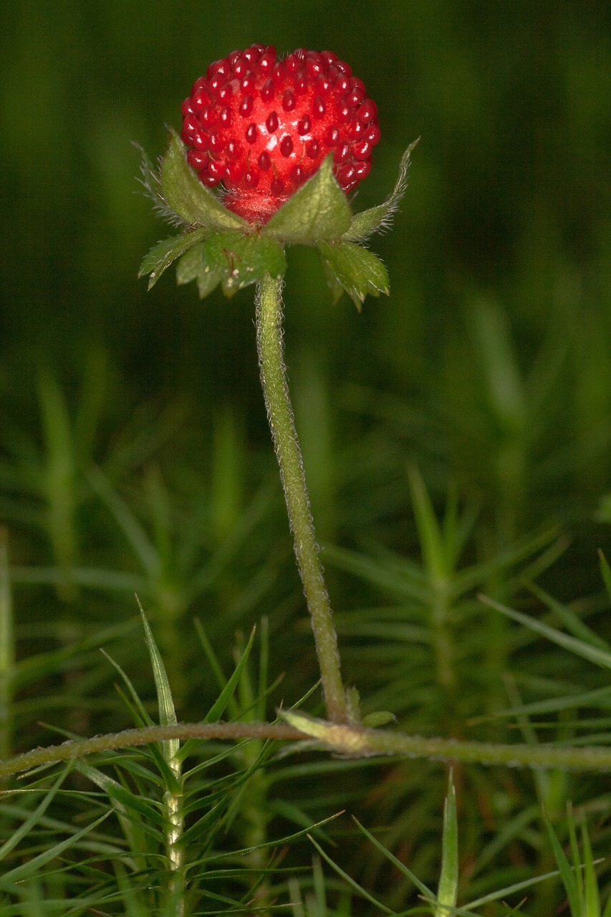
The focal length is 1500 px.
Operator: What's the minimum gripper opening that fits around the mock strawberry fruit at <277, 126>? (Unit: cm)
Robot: 1.2 cm
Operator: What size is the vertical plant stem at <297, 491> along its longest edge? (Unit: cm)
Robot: 2.6 cm
